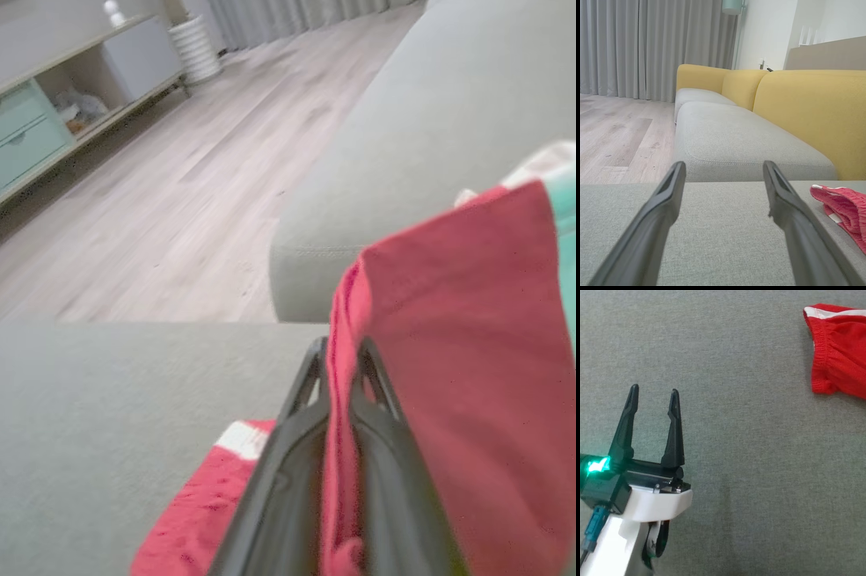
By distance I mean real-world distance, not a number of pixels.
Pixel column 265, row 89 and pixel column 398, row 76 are 1.91 m apart.
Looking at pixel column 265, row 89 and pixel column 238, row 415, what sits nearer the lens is pixel column 238, row 415.
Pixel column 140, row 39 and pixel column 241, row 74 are 0.65 m apart.
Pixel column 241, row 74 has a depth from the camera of 2.98 m.
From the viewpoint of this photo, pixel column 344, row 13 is 3.21 m away.
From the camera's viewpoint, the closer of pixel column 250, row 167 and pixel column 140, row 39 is pixel column 250, row 167.
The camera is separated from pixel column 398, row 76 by 0.77 m.
